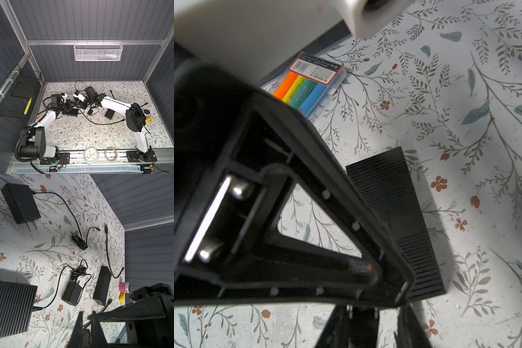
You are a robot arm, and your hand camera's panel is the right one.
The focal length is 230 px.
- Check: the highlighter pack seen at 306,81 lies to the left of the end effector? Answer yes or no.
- Yes.
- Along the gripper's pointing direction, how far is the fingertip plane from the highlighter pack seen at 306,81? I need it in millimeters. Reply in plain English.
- Depth-wise, along the approach, the highlighter pack seen at 306,81 lies in front of the fingers by 313 mm.
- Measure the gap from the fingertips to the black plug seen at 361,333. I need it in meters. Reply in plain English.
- The black plug seen at 361,333 sits 0.008 m from the gripper's fingertips.
